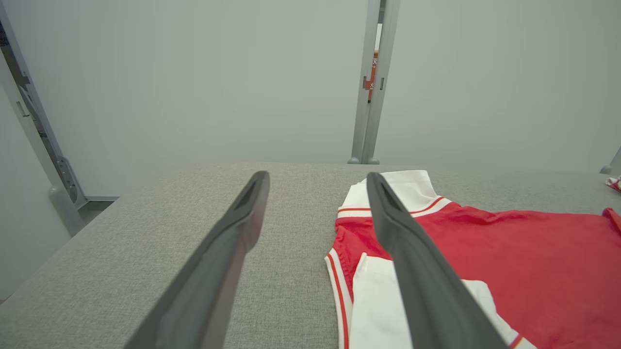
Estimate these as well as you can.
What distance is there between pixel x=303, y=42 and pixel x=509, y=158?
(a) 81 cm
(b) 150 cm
a
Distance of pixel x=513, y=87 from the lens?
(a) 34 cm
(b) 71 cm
b
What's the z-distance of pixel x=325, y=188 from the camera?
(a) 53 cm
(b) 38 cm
b
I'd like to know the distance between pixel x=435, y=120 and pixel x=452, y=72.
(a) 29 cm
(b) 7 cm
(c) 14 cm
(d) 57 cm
c
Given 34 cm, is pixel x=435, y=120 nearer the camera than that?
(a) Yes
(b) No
b
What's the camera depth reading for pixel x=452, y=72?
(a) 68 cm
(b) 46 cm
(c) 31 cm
a
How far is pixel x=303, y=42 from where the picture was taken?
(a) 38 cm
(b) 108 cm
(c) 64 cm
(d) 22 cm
c
